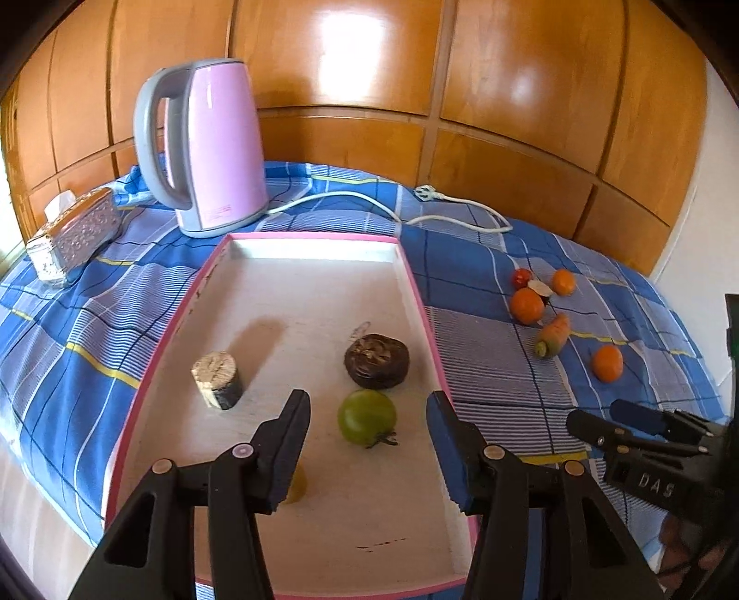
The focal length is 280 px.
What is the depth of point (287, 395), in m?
0.17
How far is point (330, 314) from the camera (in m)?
0.23
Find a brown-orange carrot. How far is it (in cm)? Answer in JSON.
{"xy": [550, 340], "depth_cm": 21.6}
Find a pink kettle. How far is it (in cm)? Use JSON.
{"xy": [216, 188], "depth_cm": 28.5}
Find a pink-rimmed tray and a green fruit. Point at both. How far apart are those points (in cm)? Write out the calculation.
Pink-rimmed tray: pixel (375, 528), depth ≈ 12.0 cm
Green fruit: pixel (368, 417), depth ≈ 14.2 cm
Gap in the image plane ≈ 5.9 cm
Depth gap = 14.2 − 12.0 = 2.2 cm
Distance = √(gap in the image plane² + depth gap²) = √(5.9² + 2.2²) = 6.3 cm
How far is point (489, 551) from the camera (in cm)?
4.1
